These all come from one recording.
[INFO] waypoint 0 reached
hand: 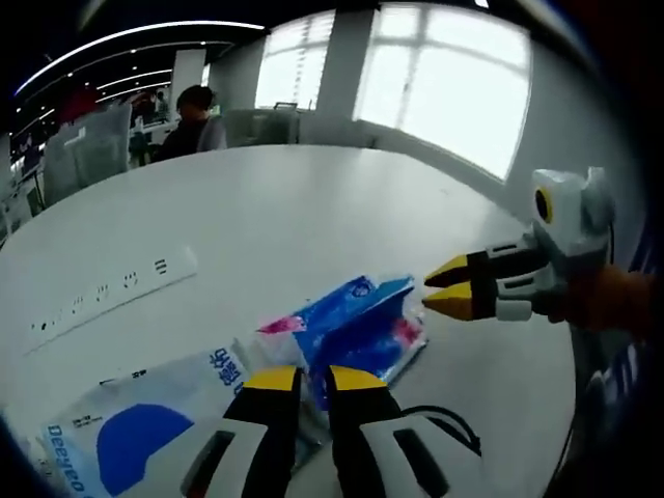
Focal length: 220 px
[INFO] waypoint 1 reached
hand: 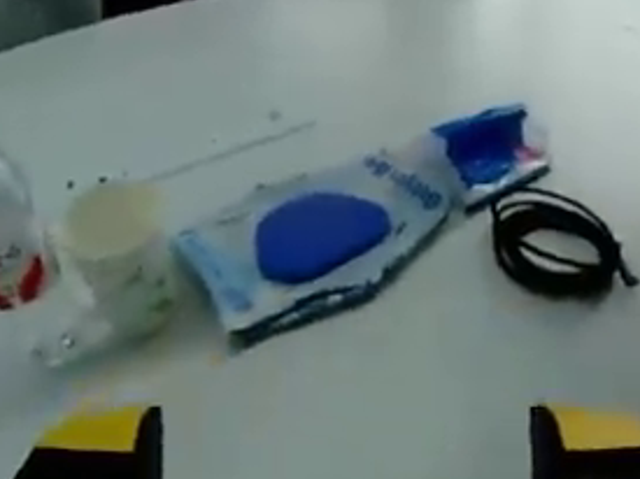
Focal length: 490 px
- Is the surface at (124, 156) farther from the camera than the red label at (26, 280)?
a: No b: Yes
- b
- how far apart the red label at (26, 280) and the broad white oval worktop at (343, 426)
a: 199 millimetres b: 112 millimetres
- a
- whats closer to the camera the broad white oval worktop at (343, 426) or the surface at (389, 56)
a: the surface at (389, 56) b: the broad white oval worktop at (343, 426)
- b
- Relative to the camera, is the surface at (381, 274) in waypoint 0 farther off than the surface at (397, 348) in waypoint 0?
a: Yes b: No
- a
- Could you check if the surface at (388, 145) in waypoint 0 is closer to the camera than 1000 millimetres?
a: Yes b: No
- b
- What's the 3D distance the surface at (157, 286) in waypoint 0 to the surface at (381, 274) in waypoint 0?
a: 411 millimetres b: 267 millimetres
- b
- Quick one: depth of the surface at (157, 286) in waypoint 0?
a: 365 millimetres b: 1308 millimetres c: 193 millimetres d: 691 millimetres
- c
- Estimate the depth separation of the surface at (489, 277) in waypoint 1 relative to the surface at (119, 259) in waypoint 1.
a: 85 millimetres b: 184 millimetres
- a
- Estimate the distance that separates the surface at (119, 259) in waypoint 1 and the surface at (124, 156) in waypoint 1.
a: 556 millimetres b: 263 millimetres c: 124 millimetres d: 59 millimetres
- b
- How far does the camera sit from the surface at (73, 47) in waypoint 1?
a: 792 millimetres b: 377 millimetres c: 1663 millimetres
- a
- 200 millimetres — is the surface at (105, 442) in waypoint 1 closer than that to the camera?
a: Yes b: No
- a
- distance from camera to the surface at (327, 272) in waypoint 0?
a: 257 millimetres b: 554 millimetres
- a
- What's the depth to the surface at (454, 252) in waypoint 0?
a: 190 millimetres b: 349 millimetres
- b
